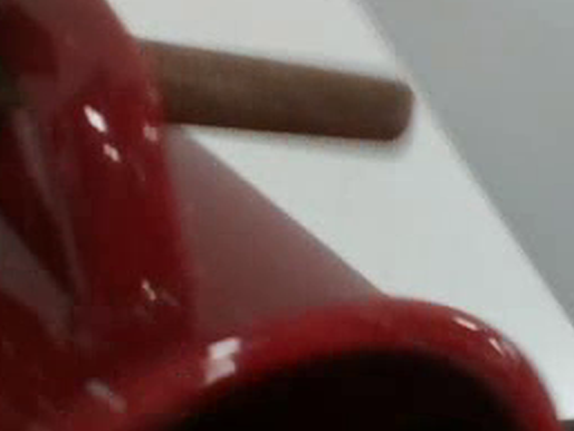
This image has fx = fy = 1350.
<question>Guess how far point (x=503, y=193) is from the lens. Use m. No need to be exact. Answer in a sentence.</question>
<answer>Point (x=503, y=193) lies at roughly 1.09m from the camera.</answer>
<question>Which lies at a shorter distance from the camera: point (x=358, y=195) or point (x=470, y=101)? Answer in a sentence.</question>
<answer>Of point (x=358, y=195) and point (x=470, y=101), the camera is closer to point (x=358, y=195).</answer>
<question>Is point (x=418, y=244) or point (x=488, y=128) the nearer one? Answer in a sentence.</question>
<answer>Between point (x=418, y=244) and point (x=488, y=128), the one that comes first in depth is point (x=418, y=244).</answer>
